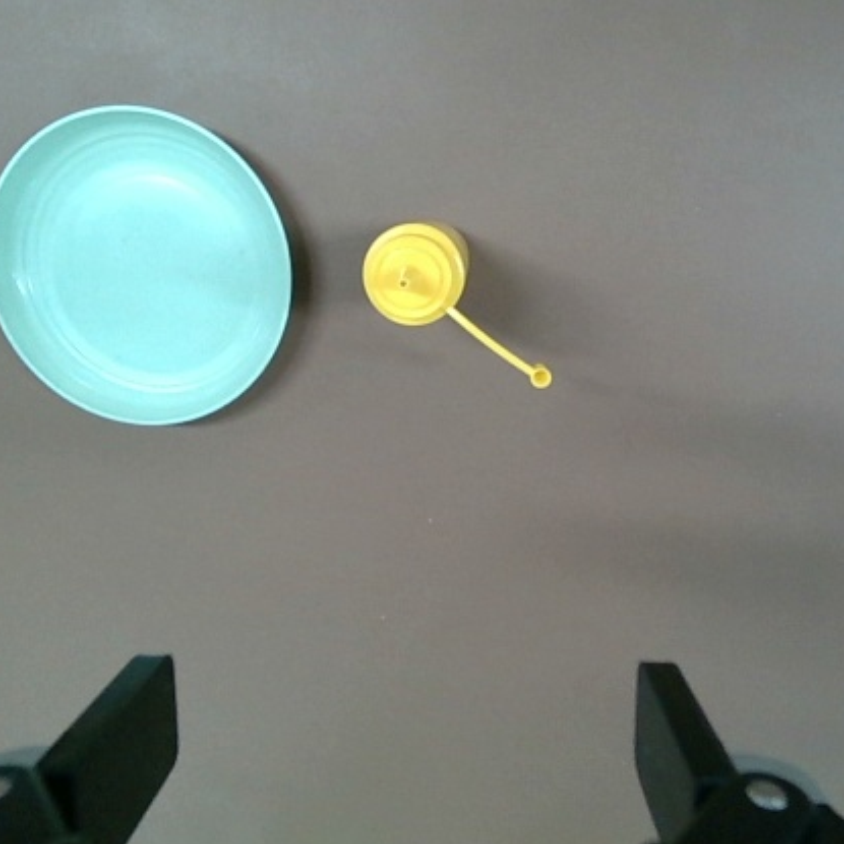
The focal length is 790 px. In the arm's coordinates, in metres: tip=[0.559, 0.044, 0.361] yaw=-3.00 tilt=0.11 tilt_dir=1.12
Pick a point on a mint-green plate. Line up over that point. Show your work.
Mint-green plate: at (137, 245)
Spot straight below the gripper: (475, 369)
Offset right in the picture ≈ -0.217 m
Offset up in the picture ≈ 0.085 m
Picture right, in the arm's axes = (cos(yaw), sin(yaw)) = (cos(-3.00), sin(-3.00)) = (-0.990, -0.141)
Picture up, in the arm's axes = (-sin(yaw), cos(yaw)) = (0.141, -0.990)
Move = offset right · picture right + offset up · picture up = -0.217 · (-0.990, -0.141) + 0.085 · (0.141, -0.990) = (0.227, -0.054) m
Target = tip + move = (0.559, 0.044) + (0.227, -0.054) = (0.786, -0.010) m
Distance to move = √(0.227² + (-0.054)²) = 0.233 m
Lined up to begin with (within 0.02 m)? 0.233 ≥ 0.02, so no
